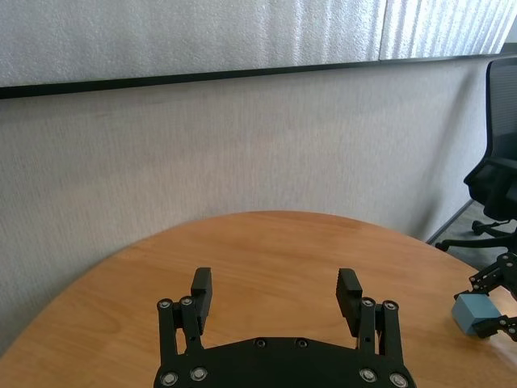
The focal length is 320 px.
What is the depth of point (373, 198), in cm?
109.6
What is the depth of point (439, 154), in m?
1.444
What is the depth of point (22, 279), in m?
0.413
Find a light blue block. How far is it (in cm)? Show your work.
Position in the image: (472, 307)
Edges: (456, 321), (489, 298)
Size in the image = sqrt((489 - 456)^2 + (321 - 298)^2) = 40 px
True size ≈ 4.2 cm
Depth = focal length * true size / size in the image = 320 * 4.2 / 40 = 33.6 cm
